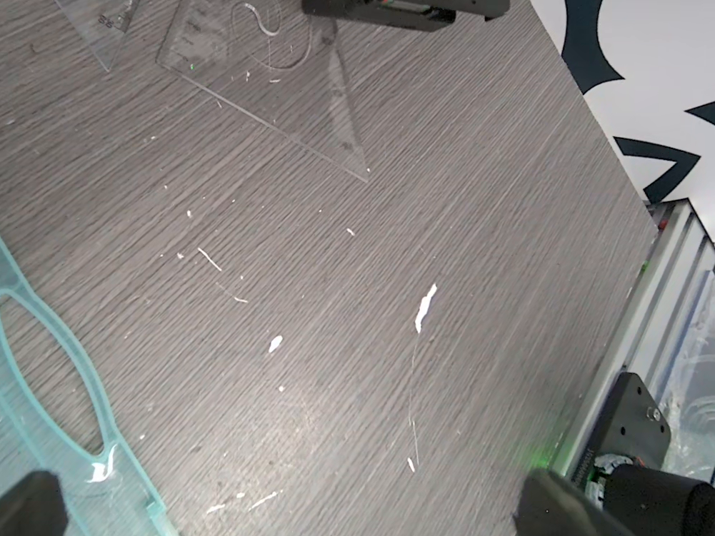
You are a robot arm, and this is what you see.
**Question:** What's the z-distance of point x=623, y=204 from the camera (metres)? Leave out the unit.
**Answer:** 0.515

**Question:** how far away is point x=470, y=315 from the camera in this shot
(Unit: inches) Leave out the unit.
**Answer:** 14.3

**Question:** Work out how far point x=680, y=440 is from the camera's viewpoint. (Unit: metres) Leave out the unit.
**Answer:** 0.500

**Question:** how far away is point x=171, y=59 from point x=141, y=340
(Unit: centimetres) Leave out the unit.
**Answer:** 14.2

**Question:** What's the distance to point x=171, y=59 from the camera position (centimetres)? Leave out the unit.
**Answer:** 24.4

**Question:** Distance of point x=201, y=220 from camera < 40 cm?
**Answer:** Yes.

